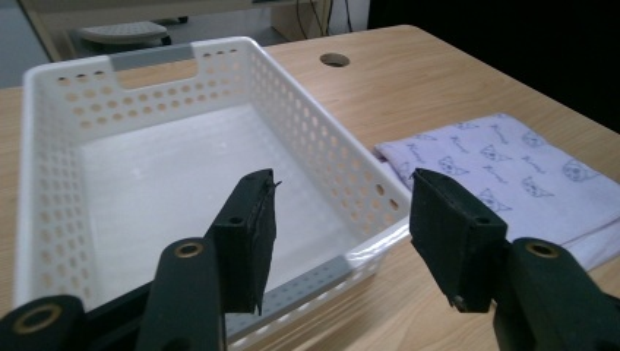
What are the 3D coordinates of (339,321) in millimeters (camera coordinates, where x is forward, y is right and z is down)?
(226, 21, 104)

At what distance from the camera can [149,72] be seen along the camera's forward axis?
0.440 meters

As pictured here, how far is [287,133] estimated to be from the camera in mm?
332

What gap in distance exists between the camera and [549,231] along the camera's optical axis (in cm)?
26.9

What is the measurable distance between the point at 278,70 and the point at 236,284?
0.879ft

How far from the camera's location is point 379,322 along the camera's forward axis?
0.745 ft

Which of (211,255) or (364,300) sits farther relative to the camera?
(364,300)

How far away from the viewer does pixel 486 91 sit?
0.481 m

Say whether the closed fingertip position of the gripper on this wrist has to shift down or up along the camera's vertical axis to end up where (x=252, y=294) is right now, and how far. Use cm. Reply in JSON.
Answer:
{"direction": "down", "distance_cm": 2.6}

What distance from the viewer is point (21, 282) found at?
14.7cm

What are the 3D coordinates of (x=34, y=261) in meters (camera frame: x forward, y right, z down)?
(0.157, -0.138, 0.043)

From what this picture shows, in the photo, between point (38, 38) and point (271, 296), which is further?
point (38, 38)

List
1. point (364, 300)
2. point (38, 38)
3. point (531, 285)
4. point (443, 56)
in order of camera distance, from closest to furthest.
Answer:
point (531, 285) < point (364, 300) < point (443, 56) < point (38, 38)

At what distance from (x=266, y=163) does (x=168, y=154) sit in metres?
0.102

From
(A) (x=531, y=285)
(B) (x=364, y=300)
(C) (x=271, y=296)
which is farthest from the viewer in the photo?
(B) (x=364, y=300)

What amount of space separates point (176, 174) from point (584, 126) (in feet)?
1.721

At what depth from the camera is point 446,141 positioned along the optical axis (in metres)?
0.343

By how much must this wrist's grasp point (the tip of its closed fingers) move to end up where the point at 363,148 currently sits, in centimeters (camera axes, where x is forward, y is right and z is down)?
(12.3, 2.9, -2.2)

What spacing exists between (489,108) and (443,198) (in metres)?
0.435

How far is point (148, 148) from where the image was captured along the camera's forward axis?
0.331 m

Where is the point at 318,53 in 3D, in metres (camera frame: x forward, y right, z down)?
(0.527, 0.013, -0.204)

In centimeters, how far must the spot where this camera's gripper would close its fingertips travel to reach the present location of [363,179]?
13.0

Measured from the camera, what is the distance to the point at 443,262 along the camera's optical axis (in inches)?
3.18

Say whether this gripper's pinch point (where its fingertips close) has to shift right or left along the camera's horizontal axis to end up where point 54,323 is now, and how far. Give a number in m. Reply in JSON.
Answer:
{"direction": "left", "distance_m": 0.051}

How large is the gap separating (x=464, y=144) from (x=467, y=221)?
307mm

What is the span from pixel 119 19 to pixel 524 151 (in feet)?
4.519

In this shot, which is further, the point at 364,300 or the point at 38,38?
the point at 38,38
